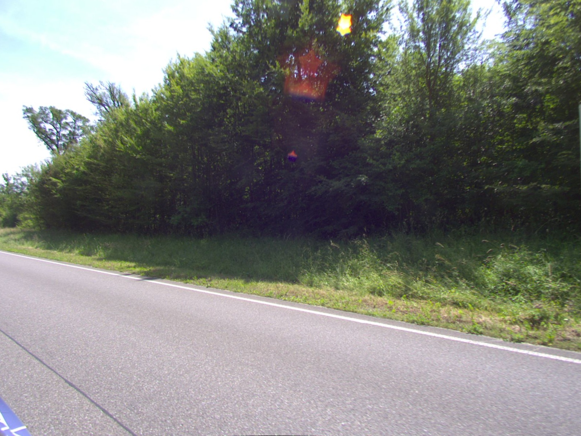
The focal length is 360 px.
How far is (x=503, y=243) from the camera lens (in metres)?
10.0

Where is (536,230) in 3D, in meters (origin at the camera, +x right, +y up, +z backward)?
(7.06, -0.36, -10.71)

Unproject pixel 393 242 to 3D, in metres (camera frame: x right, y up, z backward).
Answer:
(3.32, -0.77, -11.84)

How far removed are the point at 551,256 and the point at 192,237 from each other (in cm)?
1582

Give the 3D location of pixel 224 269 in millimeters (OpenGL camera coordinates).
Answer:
(-2221, -1690, -12061)

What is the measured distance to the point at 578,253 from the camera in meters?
8.14

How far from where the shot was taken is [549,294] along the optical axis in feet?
23.4

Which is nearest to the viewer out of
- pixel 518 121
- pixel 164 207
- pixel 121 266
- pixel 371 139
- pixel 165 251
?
pixel 518 121

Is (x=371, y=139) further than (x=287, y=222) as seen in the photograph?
No

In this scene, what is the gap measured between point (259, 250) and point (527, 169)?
8.74 m

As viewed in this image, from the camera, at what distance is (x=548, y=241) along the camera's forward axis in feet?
30.1

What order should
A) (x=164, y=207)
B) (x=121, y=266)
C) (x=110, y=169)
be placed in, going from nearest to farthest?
(x=121, y=266) < (x=164, y=207) < (x=110, y=169)

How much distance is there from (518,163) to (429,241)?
3.09 m

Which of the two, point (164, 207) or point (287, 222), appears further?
point (164, 207)

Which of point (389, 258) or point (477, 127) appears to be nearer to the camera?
point (389, 258)

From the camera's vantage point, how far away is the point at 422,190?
11689 mm

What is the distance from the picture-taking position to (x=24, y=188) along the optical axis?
40065 millimetres

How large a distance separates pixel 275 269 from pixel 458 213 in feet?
21.2

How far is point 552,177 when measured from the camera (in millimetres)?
10358

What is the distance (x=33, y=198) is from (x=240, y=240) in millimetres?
34591

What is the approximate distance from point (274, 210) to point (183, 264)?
15.0ft

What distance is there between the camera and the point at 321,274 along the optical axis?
9.91m

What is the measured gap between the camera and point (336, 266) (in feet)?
34.3
